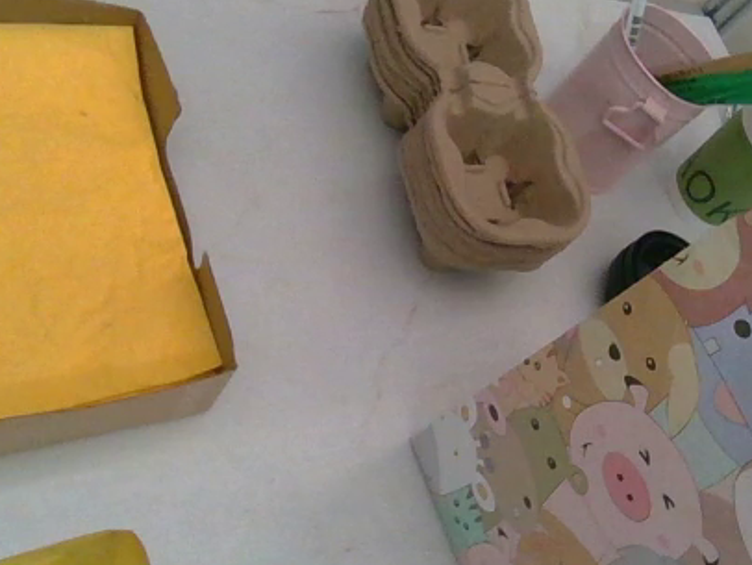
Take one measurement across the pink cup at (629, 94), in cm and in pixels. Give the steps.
Real size ~ 8.3 cm
Opposite edges: (592, 50), (666, 138)
Size in the image = sqrt((666 - 592)**2 + (138 - 50)**2) = 115 px
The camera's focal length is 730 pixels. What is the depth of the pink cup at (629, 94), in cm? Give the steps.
Distance = focal length * real size / size in the image = 730 * 8.3 / 115 = 52.7 cm
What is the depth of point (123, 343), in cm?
33.5
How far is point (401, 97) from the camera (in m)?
0.464
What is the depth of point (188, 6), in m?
0.470
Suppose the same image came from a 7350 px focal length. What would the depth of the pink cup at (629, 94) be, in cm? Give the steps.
Distance = focal length * real size / size in the image = 7350 * 8.3 / 115 = 530.5 cm
